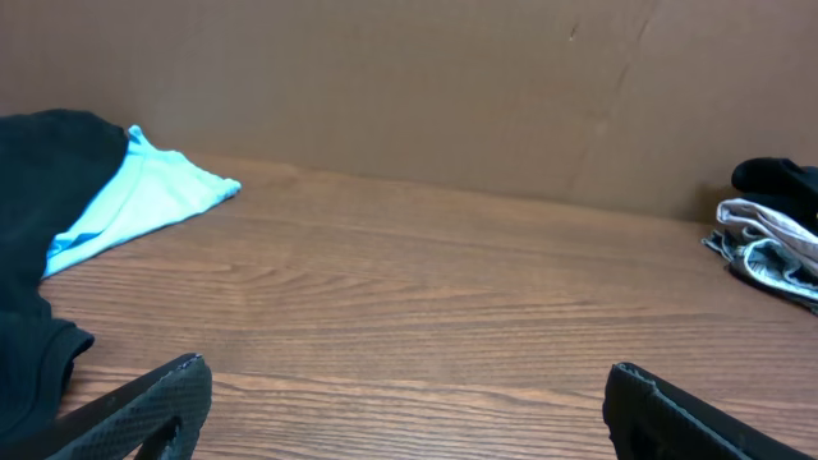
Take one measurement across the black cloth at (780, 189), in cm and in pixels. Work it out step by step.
Physical size ≈ 6.9 cm
Opposite edges: (772, 208), (794, 163)
Size in the image = √((794 - 772)² + (208 - 163)²) = 50 px
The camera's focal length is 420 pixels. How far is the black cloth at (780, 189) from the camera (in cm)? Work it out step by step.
Depth = focal length · physical size / size in the image = 420 · 6.9 / 50 = 58.0 cm
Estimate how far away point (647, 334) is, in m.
0.411
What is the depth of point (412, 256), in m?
0.446
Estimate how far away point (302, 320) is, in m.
0.334
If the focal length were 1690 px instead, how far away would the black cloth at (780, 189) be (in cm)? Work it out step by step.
Depth = focal length · physical size / size in the image = 1690 · 6.9 / 50 = 233.2 cm
